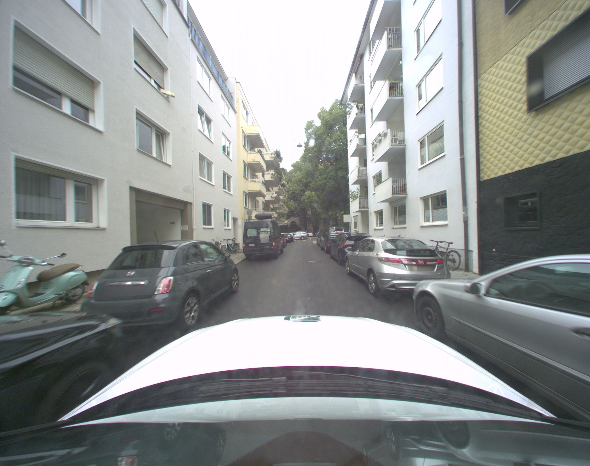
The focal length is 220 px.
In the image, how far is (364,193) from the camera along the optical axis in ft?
68.9

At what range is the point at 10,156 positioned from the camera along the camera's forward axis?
14.5 feet

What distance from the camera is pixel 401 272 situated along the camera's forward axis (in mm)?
4888

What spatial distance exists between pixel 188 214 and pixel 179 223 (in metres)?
0.62

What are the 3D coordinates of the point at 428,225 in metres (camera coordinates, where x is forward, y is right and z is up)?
(9.87, 5.80, 0.29)

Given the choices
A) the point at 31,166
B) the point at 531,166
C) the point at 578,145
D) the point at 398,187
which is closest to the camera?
the point at 578,145

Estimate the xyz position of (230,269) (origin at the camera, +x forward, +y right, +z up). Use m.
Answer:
(5.58, -1.74, -0.93)

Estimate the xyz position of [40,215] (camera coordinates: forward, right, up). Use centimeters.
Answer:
(514, -603, 38)

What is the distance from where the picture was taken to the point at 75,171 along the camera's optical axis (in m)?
5.67

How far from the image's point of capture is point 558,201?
16.2ft

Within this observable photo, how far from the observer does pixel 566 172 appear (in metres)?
4.73

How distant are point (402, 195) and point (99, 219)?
12.7 meters

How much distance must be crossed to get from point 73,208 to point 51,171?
98 centimetres

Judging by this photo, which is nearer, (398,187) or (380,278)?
(380,278)

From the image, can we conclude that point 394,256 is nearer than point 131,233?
Yes

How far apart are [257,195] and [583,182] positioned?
2260 centimetres

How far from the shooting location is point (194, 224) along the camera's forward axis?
1172 cm

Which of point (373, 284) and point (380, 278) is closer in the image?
point (380, 278)

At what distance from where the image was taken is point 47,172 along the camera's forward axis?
5.24 m

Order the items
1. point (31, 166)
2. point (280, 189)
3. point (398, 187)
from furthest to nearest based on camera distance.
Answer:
1. point (280, 189)
2. point (398, 187)
3. point (31, 166)

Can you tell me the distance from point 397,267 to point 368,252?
3.79 ft

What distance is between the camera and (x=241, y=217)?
19495 mm

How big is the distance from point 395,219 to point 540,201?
8.68 m
